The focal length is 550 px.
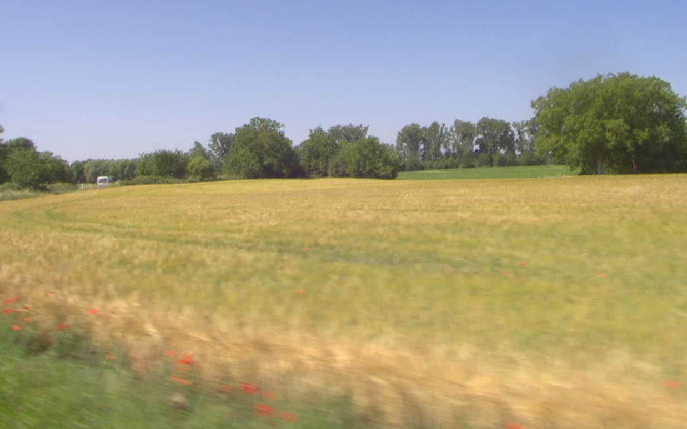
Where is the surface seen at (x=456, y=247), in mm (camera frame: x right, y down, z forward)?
(2359, 668, 11489)

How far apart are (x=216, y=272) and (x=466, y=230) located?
23.7 ft

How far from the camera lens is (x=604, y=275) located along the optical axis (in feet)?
27.9

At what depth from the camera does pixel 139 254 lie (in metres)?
11.3

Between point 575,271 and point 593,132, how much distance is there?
76.9 meters

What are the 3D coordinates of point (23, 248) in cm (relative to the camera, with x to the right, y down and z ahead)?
(-763, 77, 1294)

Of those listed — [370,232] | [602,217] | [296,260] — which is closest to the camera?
[296,260]

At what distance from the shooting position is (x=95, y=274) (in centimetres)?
824

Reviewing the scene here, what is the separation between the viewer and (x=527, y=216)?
17.1 metres

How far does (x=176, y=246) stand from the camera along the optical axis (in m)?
12.7

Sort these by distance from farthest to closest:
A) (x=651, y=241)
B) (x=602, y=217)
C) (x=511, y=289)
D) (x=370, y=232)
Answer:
1. (x=602, y=217)
2. (x=370, y=232)
3. (x=651, y=241)
4. (x=511, y=289)

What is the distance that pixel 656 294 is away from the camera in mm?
7709

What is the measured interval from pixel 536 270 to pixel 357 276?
301 centimetres

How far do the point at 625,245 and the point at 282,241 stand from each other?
7699mm

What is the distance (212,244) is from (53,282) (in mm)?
6180

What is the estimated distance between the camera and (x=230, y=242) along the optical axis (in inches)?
540

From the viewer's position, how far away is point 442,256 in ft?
35.9

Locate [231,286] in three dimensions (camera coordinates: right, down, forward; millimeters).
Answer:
(-1626, 996, 7938)

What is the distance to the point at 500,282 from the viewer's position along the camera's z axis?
27.6 feet

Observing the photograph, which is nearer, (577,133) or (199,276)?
(199,276)

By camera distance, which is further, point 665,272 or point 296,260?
point 296,260

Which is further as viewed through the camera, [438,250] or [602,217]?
[602,217]

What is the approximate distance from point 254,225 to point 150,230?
3574 millimetres
